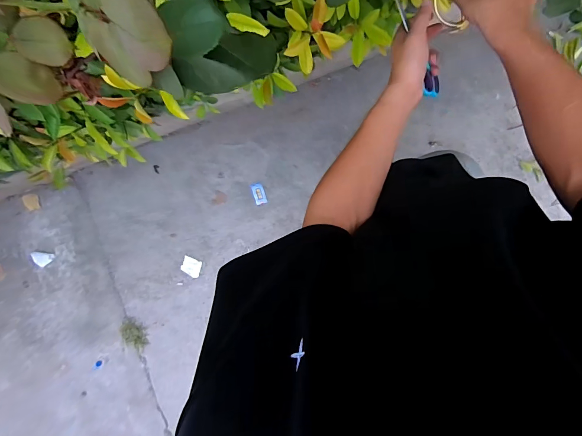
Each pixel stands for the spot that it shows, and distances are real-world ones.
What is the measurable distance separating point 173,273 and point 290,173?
78.6 cm

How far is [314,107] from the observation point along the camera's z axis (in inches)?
58.60

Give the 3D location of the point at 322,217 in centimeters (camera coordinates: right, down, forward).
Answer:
(4.2, -0.1, 43.0)

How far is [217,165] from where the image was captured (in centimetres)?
160.4

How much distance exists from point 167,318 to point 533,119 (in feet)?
6.436

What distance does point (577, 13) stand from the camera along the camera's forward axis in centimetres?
120.8

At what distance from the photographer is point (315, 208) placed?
440 millimetres

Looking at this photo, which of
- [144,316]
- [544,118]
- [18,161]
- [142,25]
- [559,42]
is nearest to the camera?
[142,25]

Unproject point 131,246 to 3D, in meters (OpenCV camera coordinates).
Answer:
(-0.881, 0.155, 1.934)

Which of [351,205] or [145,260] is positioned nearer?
[351,205]

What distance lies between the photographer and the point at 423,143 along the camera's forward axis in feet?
4.532

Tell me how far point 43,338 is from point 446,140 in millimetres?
2421

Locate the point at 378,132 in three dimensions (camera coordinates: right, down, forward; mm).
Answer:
(121, -119, 457)

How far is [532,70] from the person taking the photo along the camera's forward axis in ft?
1.225

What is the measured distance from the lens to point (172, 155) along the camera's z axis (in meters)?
1.639

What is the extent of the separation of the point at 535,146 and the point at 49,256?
2.326 m

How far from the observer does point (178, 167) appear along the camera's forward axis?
1649mm

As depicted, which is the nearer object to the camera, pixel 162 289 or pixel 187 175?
pixel 187 175

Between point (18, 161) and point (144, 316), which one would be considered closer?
point (18, 161)

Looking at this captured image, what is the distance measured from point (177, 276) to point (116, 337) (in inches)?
25.35

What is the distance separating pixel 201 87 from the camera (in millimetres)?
244

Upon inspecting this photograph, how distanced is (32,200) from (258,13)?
5.881 ft

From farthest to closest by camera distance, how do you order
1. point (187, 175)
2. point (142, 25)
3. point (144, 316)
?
point (144, 316), point (187, 175), point (142, 25)
